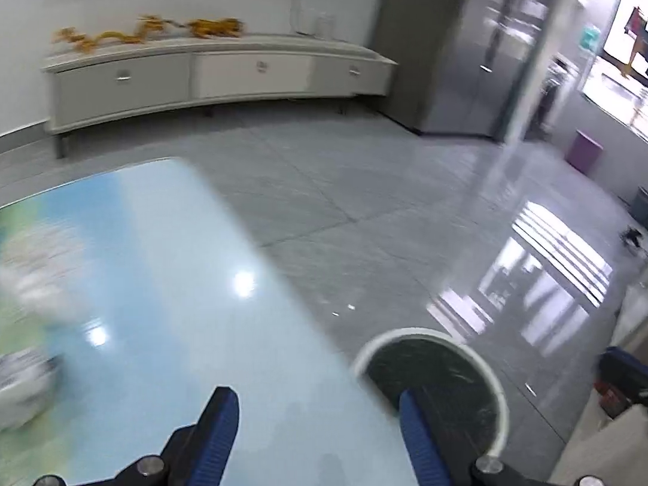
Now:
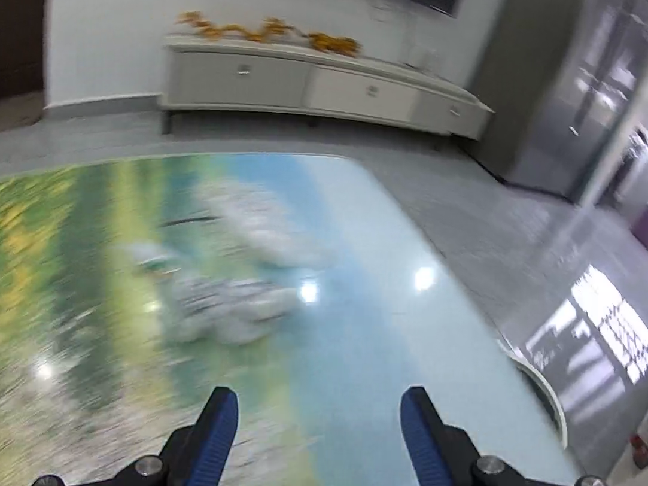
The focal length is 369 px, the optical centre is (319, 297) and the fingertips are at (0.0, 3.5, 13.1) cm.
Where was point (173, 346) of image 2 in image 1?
out of view
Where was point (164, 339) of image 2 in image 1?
out of view
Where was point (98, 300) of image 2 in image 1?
out of view
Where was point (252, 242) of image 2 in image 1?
[27, 305]
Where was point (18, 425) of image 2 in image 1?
out of view
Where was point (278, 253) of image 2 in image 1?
[58, 308]
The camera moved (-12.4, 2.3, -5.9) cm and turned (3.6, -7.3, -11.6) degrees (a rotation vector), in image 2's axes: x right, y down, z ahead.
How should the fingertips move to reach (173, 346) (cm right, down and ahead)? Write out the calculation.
In image 1: out of view, so can't triangulate
Depth by eye ≈ 22.6 cm
Right of the camera ≈ -9.6 cm
Down from the camera ≈ 3.2 cm
From the fingertips = (right, down, depth) - fingertips = (-9.6, 3.2, 22.6) - (0.0, 3.5, 13.1) = (-9.6, -0.3, 9.5) cm
Between the fingers? no
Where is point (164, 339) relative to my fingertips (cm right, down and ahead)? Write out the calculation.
In image 1: out of view, so can't triangulate
Depth by eye ≈ 22.8 cm
Right of the camera ≈ -10.3 cm
Down from the camera ≈ 2.8 cm
From the fingertips = (right, down, depth) - fingertips = (-10.3, 2.8, 22.8) - (0.0, 3.5, 13.1) = (-10.3, -0.7, 9.7) cm
Between the fingers? no
